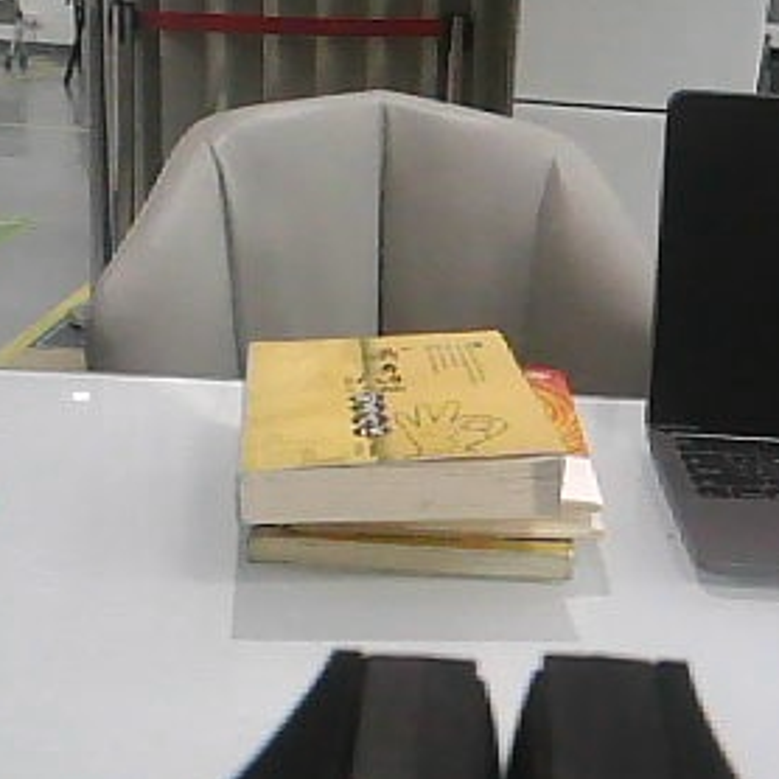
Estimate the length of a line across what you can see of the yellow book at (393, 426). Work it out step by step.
Physical span ~ 14.3 cm
Endpoints: (243, 429), (554, 424)
Span in pixels = sqrt((554 - 243)**2 + (429 - 424)**2) = 311 px
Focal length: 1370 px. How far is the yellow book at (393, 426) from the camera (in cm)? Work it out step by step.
Depth = focal length * physical span / span in pixels = 1370 * 14.3 / 311 = 63.0 cm
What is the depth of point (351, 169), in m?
1.177
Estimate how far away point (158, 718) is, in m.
0.510
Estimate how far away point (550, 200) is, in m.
1.185
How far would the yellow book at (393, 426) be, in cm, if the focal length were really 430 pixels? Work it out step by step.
Depth = focal length * physical span / span in pixels = 430 * 14.3 / 311 = 19.8 cm
